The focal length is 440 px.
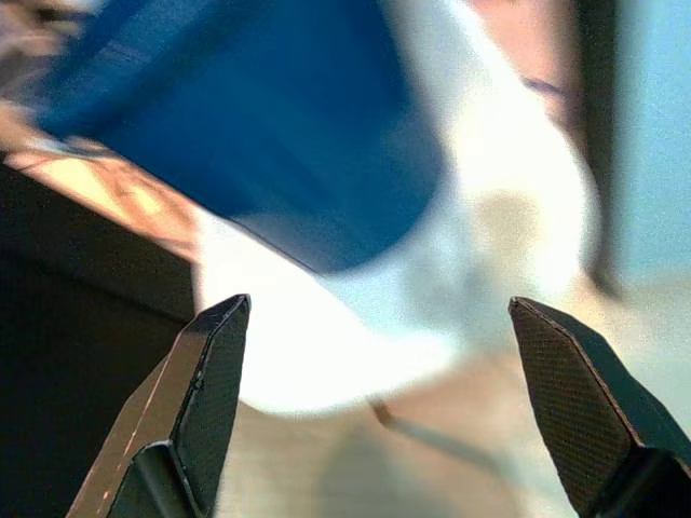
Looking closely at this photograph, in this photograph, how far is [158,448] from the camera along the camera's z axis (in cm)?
6.7

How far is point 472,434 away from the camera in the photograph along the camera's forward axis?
30.88 inches

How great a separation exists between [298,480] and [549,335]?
86.6 cm

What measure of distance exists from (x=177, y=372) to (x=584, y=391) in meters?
0.073

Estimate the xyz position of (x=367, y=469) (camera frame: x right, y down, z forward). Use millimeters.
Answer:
(41, 405, 815)

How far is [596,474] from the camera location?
0.249ft

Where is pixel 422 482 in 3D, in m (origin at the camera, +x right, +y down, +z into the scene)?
(0.138, 0.412, 0.780)

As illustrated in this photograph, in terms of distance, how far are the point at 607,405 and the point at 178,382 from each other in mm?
73

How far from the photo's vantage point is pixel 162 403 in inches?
2.86

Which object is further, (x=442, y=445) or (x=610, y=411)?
(x=442, y=445)

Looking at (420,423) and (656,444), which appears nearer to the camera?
(656,444)

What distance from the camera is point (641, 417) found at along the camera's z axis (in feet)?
0.221

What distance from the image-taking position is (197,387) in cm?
7.4

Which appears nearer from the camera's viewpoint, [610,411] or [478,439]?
[610,411]

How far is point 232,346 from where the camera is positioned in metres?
0.095

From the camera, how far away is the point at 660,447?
63 millimetres

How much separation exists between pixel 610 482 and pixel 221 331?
0.075 meters
